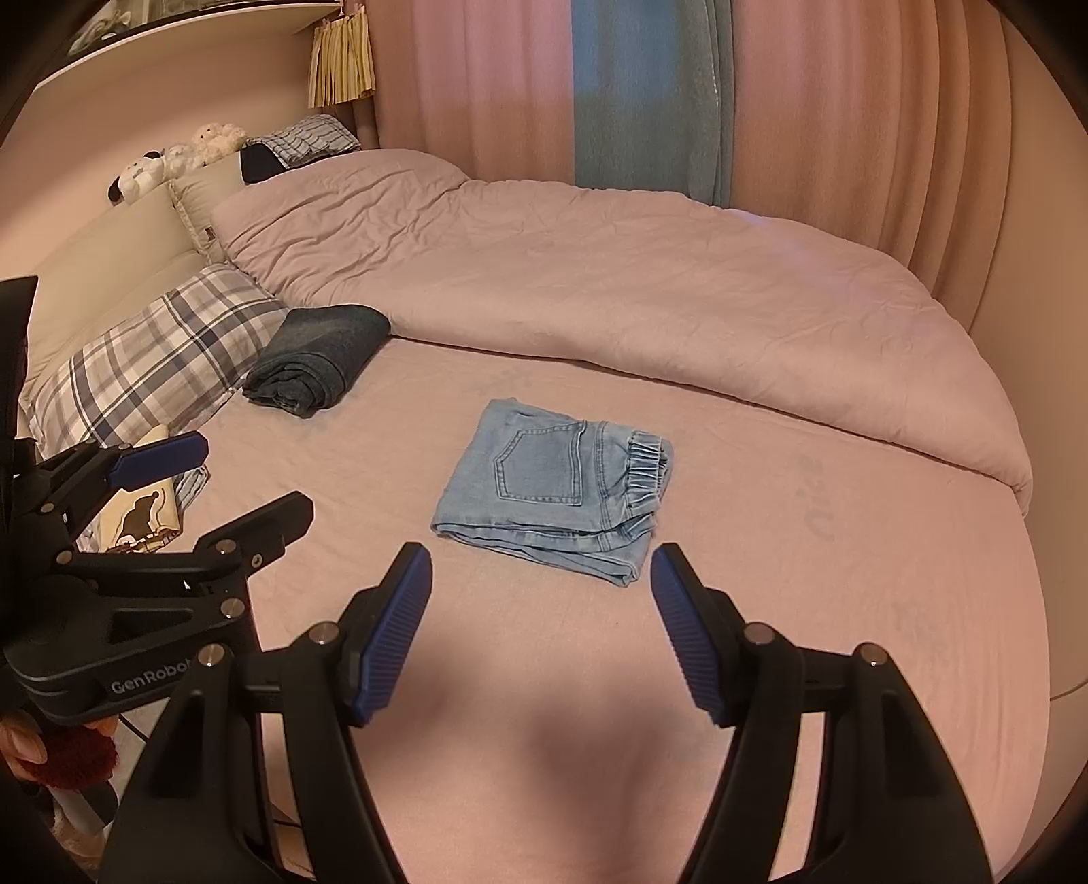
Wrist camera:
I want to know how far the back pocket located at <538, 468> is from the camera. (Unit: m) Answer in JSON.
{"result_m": 0.454}

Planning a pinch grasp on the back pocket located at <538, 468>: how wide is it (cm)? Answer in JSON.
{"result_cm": 9.5}

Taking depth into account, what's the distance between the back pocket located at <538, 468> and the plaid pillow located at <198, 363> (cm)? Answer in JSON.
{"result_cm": 65.9}

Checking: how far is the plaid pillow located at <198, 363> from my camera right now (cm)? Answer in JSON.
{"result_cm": 55.8}

